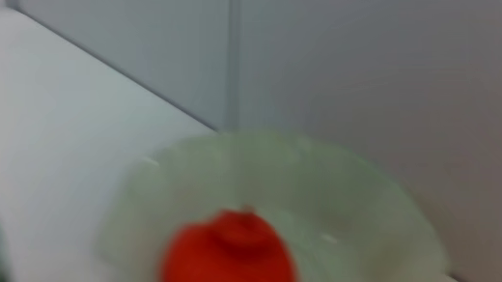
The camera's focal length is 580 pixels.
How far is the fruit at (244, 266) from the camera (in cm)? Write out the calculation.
Actual size ≈ 8.4 cm
Endpoints: (161, 266), (294, 266)
Size in the image = 294 − 161 = 133 px
Distance from the camera = focal length × actual size / size in the image = 580 × 8.4 / 133 = 36.6 cm
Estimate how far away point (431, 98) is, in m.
0.39
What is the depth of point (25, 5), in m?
0.77
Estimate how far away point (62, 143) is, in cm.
54.4
